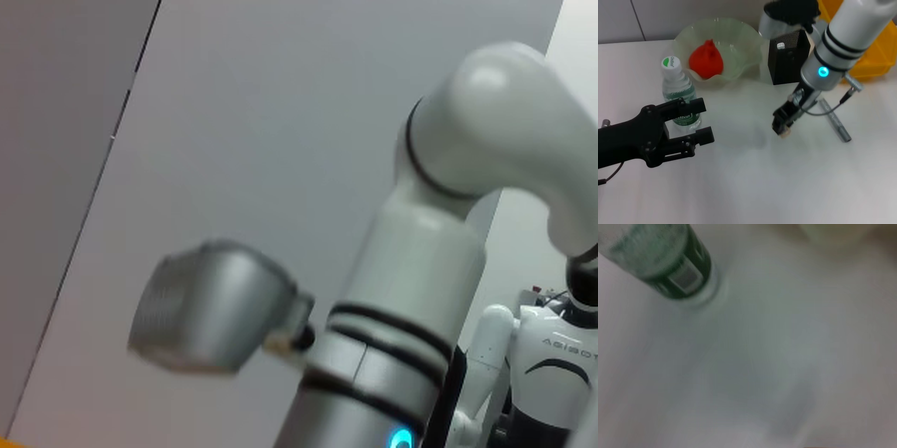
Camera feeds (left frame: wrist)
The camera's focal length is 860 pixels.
the spot at (533, 290) or the spot at (335, 211) farther away: the spot at (533, 290)
the spot at (194, 12) distance from lens: 922 millimeters
depth to the spot at (437, 66): 895 millimeters
spatial distance the spot at (194, 12) to the spot at (246, 80): 92 millimeters
the spot at (70, 163) distance from viewpoint: 864 millimeters
camera depth of the spot at (246, 80): 911 millimeters
